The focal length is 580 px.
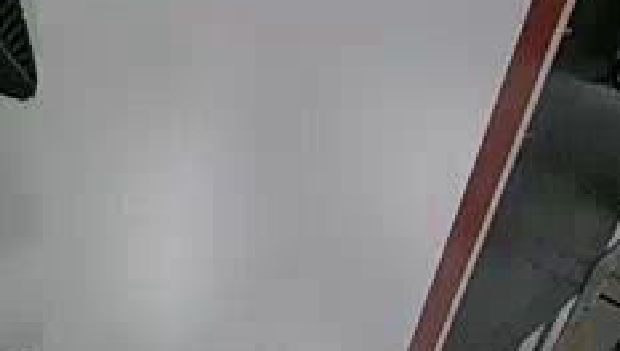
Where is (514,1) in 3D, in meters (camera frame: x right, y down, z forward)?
(0.136, -0.116, 0.403)

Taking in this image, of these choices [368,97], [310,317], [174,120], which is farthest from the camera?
[310,317]

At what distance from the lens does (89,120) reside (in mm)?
196

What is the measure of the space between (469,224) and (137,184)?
9.079 ft

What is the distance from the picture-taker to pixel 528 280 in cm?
407.4

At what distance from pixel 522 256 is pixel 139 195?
3811 millimetres

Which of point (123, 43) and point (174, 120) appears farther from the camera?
point (174, 120)

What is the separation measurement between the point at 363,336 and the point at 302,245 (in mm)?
149

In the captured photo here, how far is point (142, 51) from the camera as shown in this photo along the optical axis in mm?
201

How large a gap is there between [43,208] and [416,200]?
0.907 feet

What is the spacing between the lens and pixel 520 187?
318.3cm

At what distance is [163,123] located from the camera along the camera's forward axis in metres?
0.221

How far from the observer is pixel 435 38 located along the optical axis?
0.345 meters

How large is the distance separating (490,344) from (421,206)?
157.51 inches

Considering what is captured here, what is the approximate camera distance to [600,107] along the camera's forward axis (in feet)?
11.981

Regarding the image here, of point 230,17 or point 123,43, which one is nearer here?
point 123,43

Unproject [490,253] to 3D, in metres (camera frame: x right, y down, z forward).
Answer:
(0.998, 0.442, 3.262)

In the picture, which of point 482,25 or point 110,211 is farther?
point 482,25

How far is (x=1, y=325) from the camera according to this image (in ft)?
0.653

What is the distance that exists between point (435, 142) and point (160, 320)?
22.5 centimetres

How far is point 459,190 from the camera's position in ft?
1.536

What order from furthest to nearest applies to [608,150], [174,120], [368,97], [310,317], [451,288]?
[608,150] → [451,288] → [310,317] → [368,97] → [174,120]

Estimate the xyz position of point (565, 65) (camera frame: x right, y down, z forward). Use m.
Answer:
(1.237, -0.532, 2.940)
